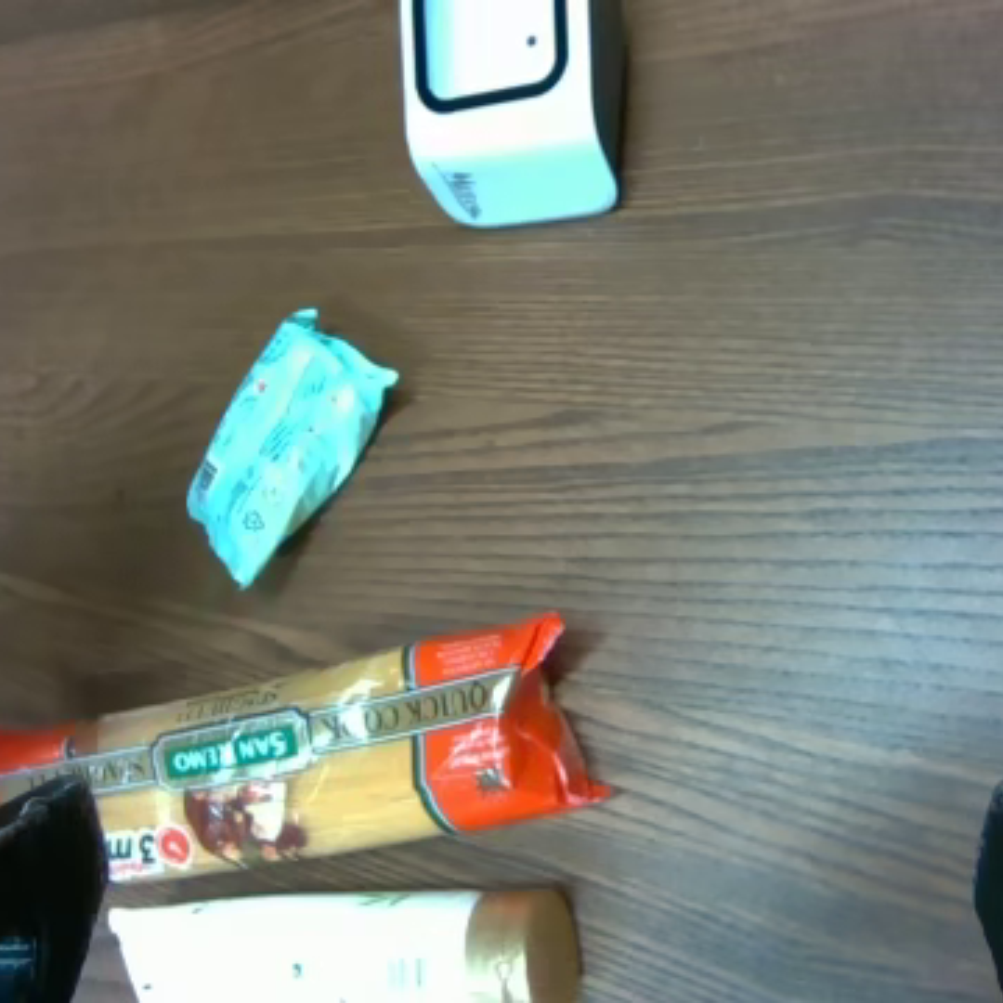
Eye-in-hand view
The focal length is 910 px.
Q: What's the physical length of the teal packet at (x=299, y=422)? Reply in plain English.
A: The length of the teal packet at (x=299, y=422) is about 12.2 centimeters.
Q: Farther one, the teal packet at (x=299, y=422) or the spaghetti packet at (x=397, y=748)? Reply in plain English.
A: Looking at the teal packet at (x=299, y=422) and the spaghetti packet at (x=397, y=748), the one further back is the teal packet.
